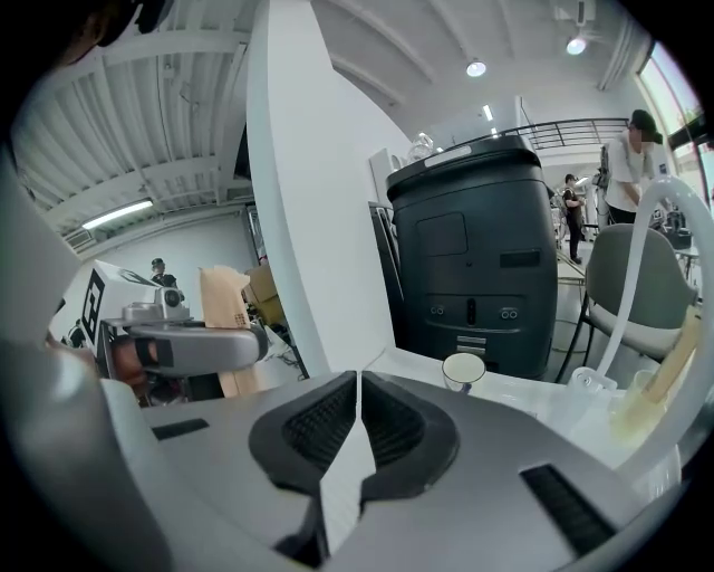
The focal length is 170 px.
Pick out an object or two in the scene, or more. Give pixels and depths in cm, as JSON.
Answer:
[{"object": "white cup", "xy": [464, 370], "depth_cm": 25.1}]

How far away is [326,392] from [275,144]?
1.343 ft

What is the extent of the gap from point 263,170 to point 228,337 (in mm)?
390

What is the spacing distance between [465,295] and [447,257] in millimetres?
132

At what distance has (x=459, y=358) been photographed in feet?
0.94

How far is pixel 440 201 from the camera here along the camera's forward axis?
0.45m

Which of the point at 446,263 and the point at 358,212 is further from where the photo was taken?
the point at 446,263

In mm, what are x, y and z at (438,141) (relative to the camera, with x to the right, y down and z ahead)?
(2361, -4365, 3813)

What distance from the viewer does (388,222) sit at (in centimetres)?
94.4

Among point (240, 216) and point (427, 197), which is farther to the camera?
point (240, 216)

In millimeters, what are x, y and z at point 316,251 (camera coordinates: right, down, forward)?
(-88, -73, 333)

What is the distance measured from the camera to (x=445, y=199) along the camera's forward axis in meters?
0.44

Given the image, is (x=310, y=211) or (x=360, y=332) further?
(x=360, y=332)

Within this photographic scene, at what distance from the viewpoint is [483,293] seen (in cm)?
43.9

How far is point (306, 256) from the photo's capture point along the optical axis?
0.32 metres

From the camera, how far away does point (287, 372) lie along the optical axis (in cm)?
59.0

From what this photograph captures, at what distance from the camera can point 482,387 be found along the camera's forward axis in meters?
0.26

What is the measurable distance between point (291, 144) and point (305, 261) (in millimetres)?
256
